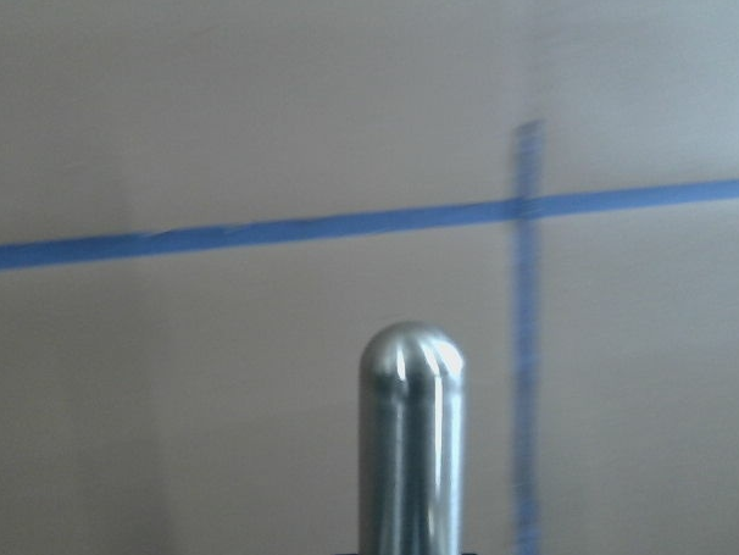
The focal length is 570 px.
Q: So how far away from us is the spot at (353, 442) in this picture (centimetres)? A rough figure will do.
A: 26
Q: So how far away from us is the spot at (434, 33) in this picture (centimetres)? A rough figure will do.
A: 25
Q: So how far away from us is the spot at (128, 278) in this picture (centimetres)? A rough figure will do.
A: 23
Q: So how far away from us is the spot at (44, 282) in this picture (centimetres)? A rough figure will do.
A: 22
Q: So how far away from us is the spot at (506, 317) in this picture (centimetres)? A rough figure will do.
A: 27
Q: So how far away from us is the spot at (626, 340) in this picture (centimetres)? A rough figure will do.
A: 29
